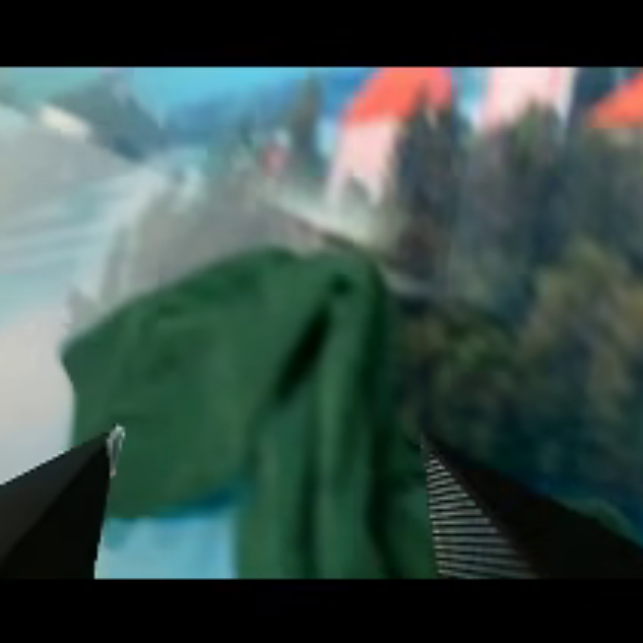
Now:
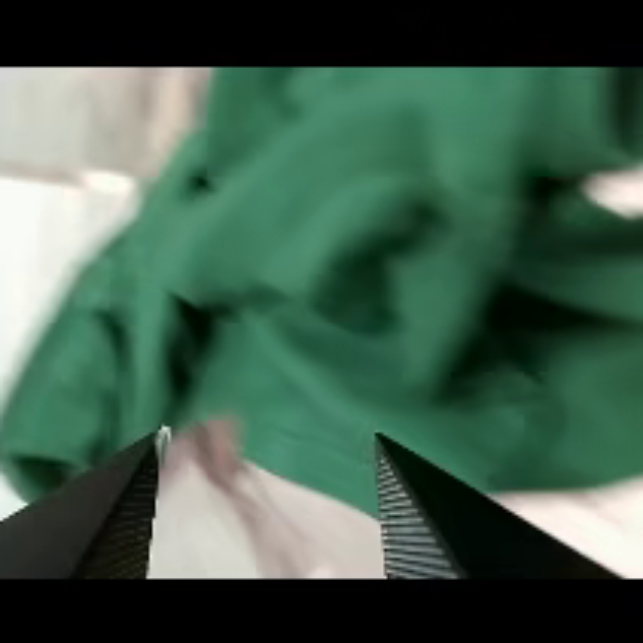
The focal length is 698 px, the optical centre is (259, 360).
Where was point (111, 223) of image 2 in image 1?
[211, 253]
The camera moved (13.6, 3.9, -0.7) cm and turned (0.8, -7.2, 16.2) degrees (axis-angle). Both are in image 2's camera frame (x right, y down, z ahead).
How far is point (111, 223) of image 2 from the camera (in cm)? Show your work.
Match in image 1: (211, 253)
Lens distortion: small
Without the rotation = (211, 253) rotated by (-0.8, 7.2, -16.2) degrees = (271, 268)
Parallax in x = 271 - 111 = 160 px
Pixels from centre = 271 - 259 = 12 px
Depth = (focal length · move right - pixels from centre · move ahead) / parallax = (698 · 13.6 - 12 · (-0.7)) / 160 = (9492.8 - (-8.4)) / 160 = 9501.2 / 160 = 59.4 cm
